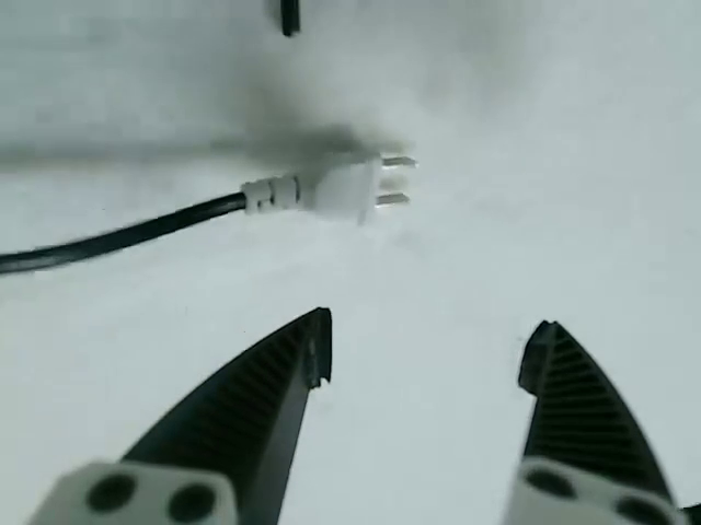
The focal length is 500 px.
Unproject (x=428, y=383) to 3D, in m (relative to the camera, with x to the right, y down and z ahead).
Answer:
(0.040, 0.061, 0.235)

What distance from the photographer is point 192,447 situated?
0.275ft

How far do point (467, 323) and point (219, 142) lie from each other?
5.44 inches

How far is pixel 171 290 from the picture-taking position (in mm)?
155

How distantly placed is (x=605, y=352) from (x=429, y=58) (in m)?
0.219

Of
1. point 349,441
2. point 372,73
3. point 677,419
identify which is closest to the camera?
point 372,73

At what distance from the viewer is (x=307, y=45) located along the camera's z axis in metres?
0.130

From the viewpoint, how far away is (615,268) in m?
0.244

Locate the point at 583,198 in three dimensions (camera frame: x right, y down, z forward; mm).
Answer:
(99, -24, 207)

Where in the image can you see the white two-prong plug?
(348, 188)

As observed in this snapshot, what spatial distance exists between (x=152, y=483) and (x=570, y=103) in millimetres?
172

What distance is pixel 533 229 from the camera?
0.673 ft

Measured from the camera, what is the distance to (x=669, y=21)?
0.568 feet

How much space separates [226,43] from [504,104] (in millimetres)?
92

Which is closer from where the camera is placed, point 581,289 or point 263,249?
point 263,249

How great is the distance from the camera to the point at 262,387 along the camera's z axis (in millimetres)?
101

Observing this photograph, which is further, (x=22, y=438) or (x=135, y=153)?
(x=22, y=438)

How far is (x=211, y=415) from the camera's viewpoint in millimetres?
92
